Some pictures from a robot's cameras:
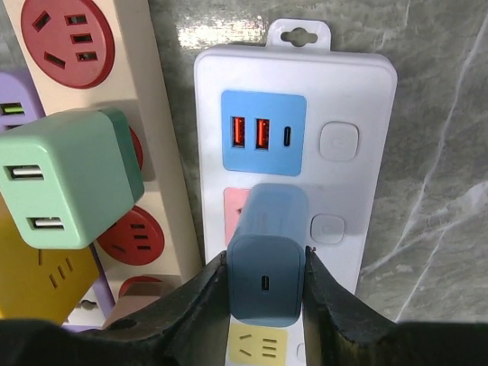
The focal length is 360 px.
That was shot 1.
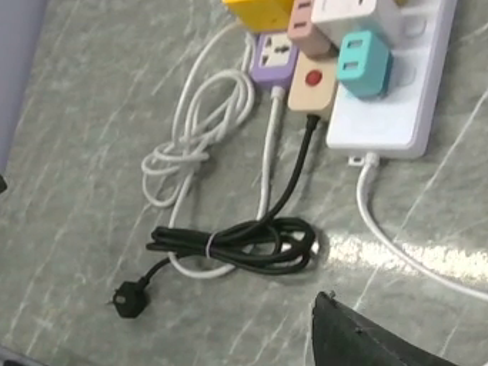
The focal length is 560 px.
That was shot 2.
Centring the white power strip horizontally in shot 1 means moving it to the left.
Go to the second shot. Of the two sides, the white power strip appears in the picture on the right.
